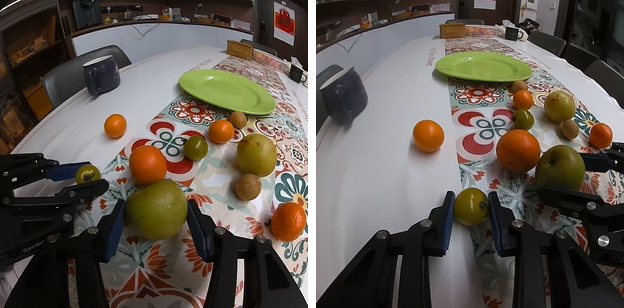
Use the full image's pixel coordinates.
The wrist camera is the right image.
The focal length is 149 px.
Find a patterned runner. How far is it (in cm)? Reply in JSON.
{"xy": [480, 119], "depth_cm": 19.4}
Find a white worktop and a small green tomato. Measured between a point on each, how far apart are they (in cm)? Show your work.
White worktop: at (377, 177), depth ≈ 13.8 cm
Small green tomato: at (471, 206), depth ≈ 9.6 cm
Difference across the image ≈ 10.4 cm
Depth difference = 13.8 - 9.6 = 4.2 cm
Straight-line distance = sqrt(difference across the image^2 + depth difference^2) = sqrt(10.4^2 + 4.2^2) = 11.2 cm
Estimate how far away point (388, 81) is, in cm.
28.4
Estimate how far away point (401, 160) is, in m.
0.152
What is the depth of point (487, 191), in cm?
13.4
